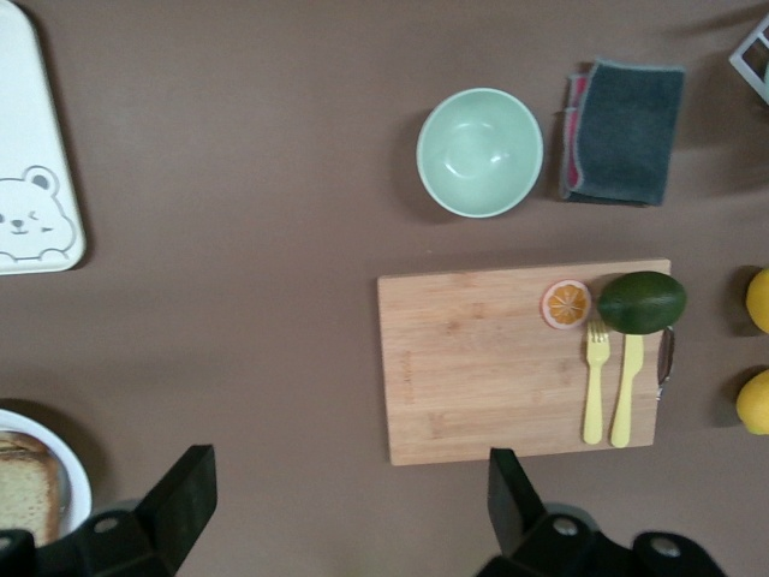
remaining TCP advance to the cutting board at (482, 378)	0.37 m
sideways offset of the orange slice from fingertips	0.22 m right
lateral correction for the cutting board	0.13 m right
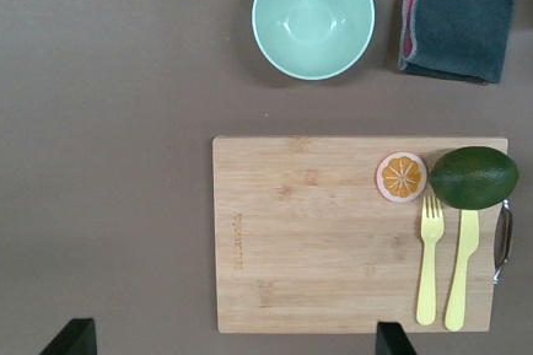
remaining TCP advance to the orange slice	0.37 m
sideways offset of the cutting board at (316, 256) from fingertips	0.07 m right
lateral correction for the orange slice	0.16 m right
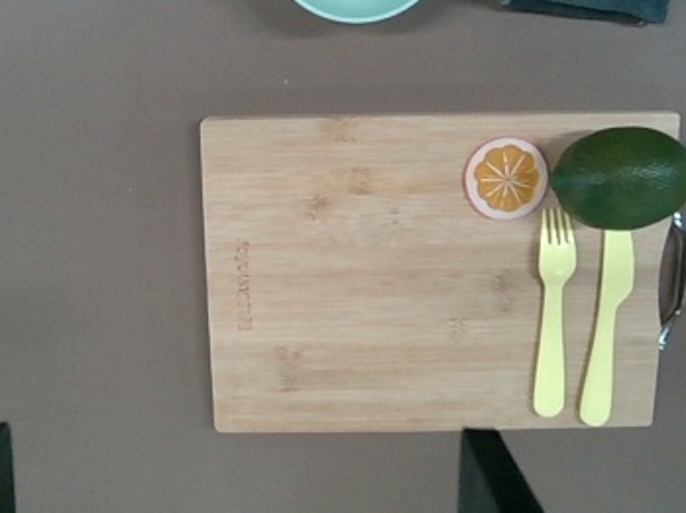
remaining TCP advance to the cutting board at (374, 305)	0.38 m
sideways offset of the cutting board at (374, 305) from fingertips	0.07 m right
lateral correction for the orange slice	0.16 m right
